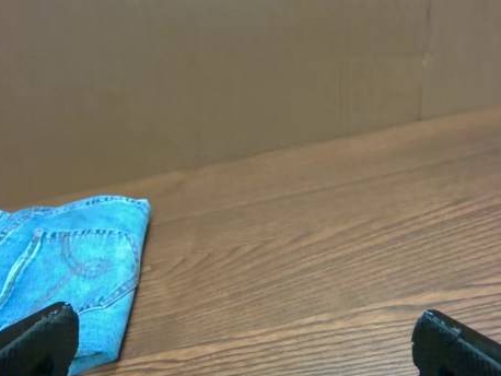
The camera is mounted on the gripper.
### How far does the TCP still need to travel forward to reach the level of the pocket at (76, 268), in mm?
About 218 millimeters.

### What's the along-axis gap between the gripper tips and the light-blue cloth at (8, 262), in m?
0.229 meters.

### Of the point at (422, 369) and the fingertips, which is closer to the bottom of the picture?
The point at (422, 369) is nearer the bottom of the picture than the fingertips.

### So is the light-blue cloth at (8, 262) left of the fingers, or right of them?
Easy: left.

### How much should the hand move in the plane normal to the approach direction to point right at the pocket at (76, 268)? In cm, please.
Aligning the claw with the pocket at (76, 268) in the gripper's own frame takes 17.3 centimeters to the left and 14.9 centimeters down.

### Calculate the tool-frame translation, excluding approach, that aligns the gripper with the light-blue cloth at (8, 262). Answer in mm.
It's 250 millimeters to the left and 151 millimeters down in the gripper's frame.

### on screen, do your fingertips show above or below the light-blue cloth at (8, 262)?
In the photo, the fingertips are below the light-blue cloth at (8, 262).

